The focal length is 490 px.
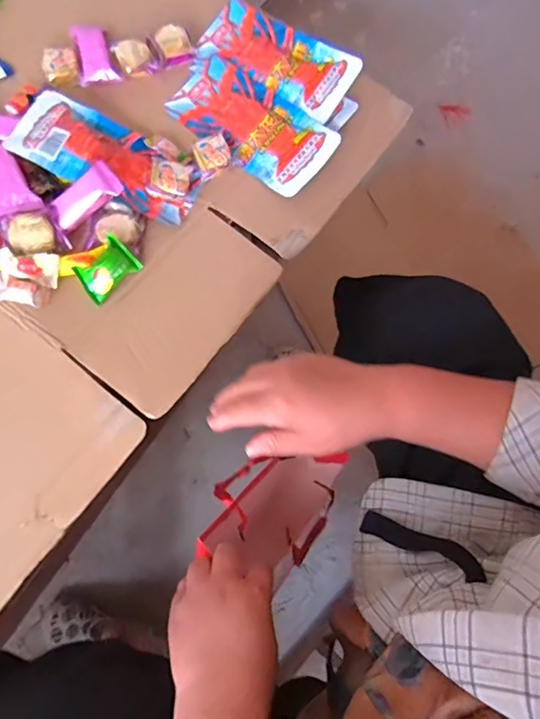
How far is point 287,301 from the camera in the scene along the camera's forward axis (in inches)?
40.94

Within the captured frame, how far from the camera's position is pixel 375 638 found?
1.359ft

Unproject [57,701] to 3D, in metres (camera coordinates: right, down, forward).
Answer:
(-0.178, 0.287, 0.411)

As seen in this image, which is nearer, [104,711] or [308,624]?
[104,711]

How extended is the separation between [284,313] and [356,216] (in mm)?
280

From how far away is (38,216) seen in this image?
0.49m

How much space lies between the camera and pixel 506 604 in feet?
0.96

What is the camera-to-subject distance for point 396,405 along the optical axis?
0.39 meters

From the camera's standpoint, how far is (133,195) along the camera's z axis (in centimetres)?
53.2

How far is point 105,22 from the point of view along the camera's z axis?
2.084ft

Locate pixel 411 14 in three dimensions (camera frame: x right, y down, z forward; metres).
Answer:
(0.369, -0.901, 1.276)

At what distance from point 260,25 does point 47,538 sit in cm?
63.2

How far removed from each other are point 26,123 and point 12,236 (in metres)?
0.14

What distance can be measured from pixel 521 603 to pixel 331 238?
0.89m

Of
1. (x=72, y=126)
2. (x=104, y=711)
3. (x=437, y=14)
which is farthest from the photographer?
(x=437, y=14)

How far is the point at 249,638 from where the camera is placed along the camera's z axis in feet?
1.22

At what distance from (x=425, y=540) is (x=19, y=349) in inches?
16.50

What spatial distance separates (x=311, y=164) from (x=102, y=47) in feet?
0.95

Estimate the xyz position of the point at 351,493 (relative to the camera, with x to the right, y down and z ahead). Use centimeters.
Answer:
(14.8, 24.3, 89.0)

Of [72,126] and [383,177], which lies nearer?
[72,126]

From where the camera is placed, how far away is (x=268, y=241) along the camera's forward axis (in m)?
0.55

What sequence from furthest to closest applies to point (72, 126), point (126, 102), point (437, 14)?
point (437, 14), point (126, 102), point (72, 126)

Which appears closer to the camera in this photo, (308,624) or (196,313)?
(196,313)
